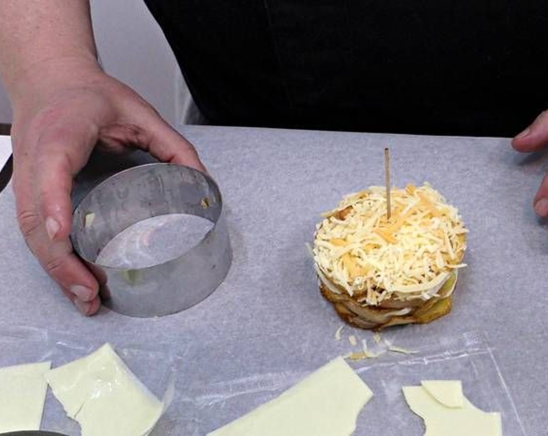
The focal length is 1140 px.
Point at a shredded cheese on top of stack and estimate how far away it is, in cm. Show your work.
Pixel: (390, 245)
Opposite edges: (314, 257), (467, 231)
Size in the image = sqrt((467 - 314)^2 + (257 - 231)^2) = 155 px
Real size: about 9.3 cm
Distance = focal length * real size / size in the image = 1140 * 9.3 / 155 = 68.4 cm
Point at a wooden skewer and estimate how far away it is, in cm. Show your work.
Pixel: (387, 182)
Opposite edges: (387, 148), (388, 220)
Size in the image = sqrt((388 - 387)^2 + (220 - 148)^2) = 72 px
Real size: about 4.4 cm
Distance = focal length * real size / size in the image = 1140 * 4.4 / 72 = 69.7 cm
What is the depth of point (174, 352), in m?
0.709
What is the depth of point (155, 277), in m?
0.709
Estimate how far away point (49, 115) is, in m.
0.763
